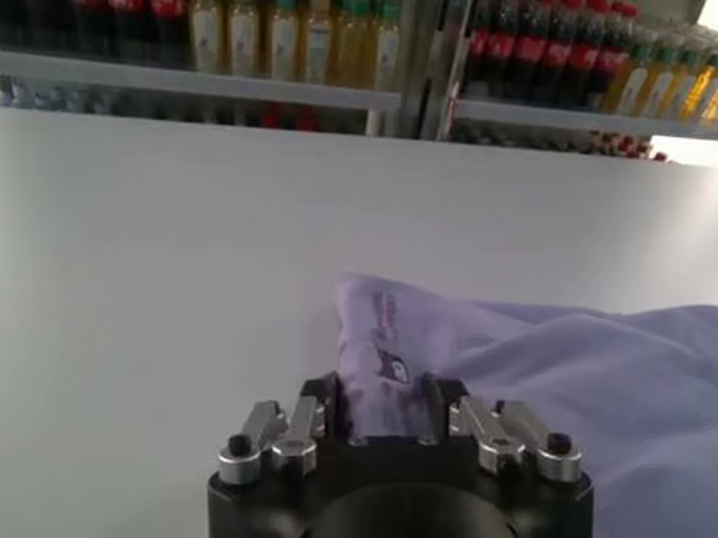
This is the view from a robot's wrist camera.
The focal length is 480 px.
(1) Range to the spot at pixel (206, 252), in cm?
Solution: 31.9 cm
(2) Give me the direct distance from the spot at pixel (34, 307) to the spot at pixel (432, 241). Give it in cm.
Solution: 26.5 cm
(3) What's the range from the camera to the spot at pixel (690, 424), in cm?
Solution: 23.1 cm
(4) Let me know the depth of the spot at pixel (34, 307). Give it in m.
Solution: 0.251 m
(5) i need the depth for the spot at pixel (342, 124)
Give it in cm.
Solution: 124.4 cm
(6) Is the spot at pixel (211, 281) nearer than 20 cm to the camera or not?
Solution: No
